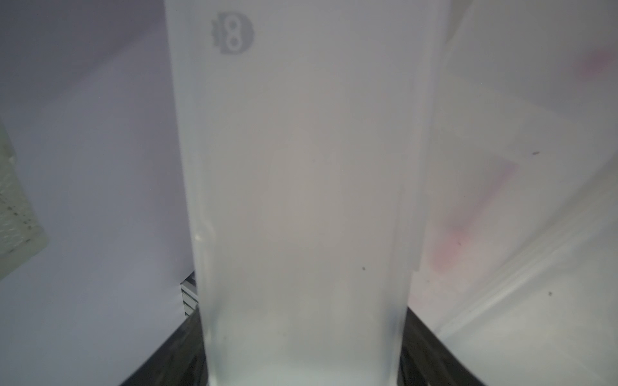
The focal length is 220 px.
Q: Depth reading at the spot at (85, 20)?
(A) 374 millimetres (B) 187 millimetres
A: B
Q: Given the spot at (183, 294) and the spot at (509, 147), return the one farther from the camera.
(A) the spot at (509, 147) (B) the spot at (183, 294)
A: B
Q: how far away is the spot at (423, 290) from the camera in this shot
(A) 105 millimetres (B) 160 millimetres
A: B
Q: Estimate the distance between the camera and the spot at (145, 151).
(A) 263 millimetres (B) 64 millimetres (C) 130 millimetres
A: A
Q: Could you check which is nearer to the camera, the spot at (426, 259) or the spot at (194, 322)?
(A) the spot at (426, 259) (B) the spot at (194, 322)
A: B
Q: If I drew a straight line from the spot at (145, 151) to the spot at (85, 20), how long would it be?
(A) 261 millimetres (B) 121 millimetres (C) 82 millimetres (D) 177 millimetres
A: B
